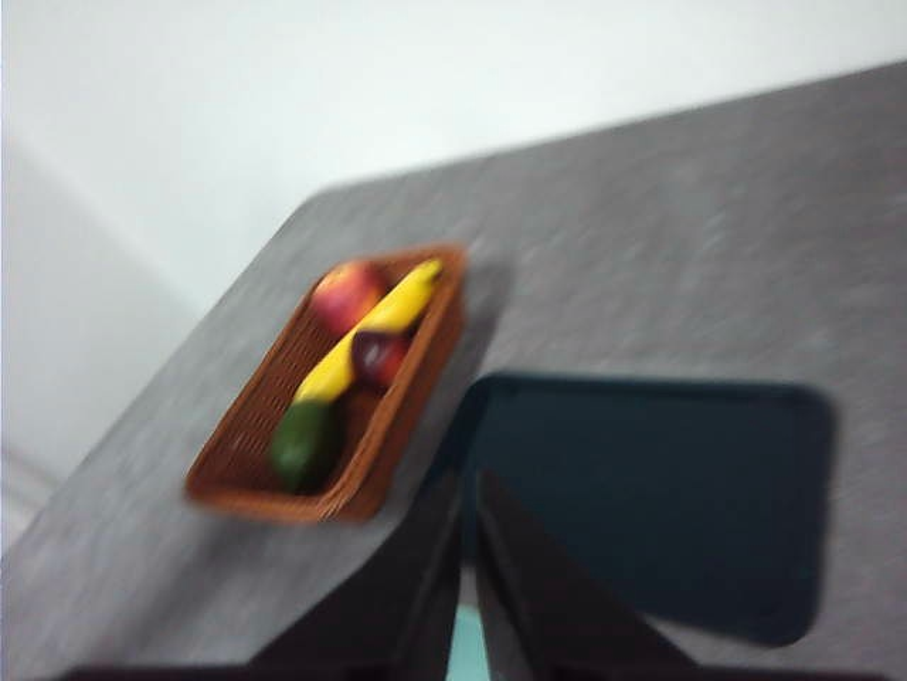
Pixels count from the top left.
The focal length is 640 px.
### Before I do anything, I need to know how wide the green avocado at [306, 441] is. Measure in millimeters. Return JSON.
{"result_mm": 58}

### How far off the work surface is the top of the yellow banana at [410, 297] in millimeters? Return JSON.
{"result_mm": 78}

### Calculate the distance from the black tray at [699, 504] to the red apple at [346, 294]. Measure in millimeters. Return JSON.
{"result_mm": 363}

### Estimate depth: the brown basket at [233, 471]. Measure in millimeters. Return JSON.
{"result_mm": 562}

